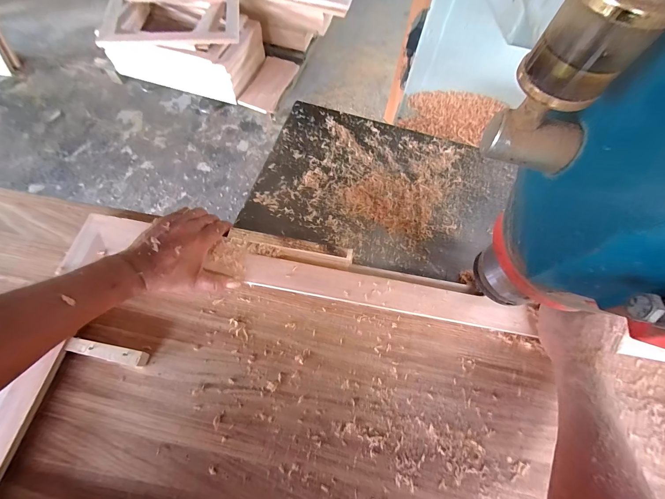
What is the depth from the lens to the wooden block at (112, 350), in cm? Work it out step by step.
Edges: (66, 344), (148, 361)
Real span across the view: about 10.9 cm
Span in pixels = sqrt((148 - 66)^2 + (361 - 344)^2) = 84 px
Focal length: about 280 px
Depth = focal length * real span / span in pixels = 280 * 10.9 / 84 = 36.3 cm
